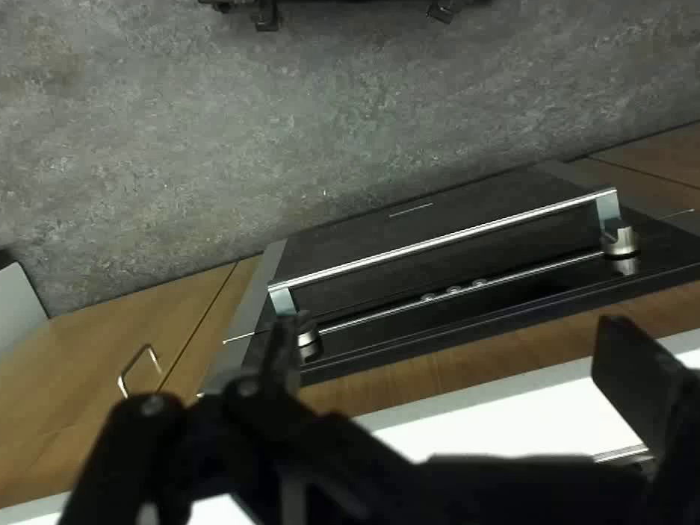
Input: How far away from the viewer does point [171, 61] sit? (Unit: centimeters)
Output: around 118.6 cm
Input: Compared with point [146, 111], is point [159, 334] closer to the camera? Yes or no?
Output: yes
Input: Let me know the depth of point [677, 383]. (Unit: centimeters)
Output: around 12.4 cm
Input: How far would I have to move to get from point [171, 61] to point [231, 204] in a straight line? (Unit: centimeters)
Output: around 33.5 cm
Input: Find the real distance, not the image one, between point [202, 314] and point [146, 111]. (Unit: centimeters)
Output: around 55.1 cm
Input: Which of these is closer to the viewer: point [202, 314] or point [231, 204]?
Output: point [202, 314]
